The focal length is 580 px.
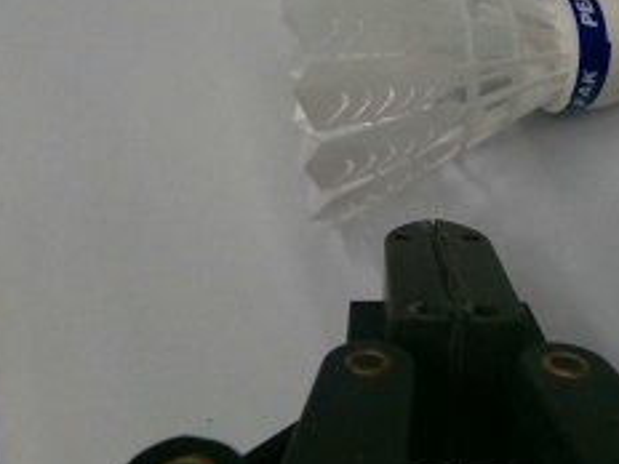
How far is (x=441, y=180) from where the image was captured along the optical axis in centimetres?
13.2

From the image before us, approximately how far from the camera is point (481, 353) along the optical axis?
73 mm

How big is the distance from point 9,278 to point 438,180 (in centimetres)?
11.6

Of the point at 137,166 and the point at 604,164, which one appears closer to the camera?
the point at 604,164

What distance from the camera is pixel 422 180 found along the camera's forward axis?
133 millimetres

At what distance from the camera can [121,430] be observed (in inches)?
5.47

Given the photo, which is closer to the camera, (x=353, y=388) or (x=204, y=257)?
(x=353, y=388)

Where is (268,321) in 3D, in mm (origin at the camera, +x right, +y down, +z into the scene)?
(-9, 20, 135)

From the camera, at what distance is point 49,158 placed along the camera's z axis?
171 millimetres

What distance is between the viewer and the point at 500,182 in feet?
0.417

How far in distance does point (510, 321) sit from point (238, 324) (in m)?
0.078

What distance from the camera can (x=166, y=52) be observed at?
17.0cm

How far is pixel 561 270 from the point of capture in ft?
0.384

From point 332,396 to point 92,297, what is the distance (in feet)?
0.345

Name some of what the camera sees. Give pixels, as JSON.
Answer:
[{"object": "shuttlecock", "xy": [449, 65]}]

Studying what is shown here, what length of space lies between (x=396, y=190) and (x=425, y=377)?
65 mm

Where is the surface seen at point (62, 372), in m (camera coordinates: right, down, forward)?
(-0.060, 0.034, 0.149)

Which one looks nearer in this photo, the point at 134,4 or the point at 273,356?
the point at 273,356
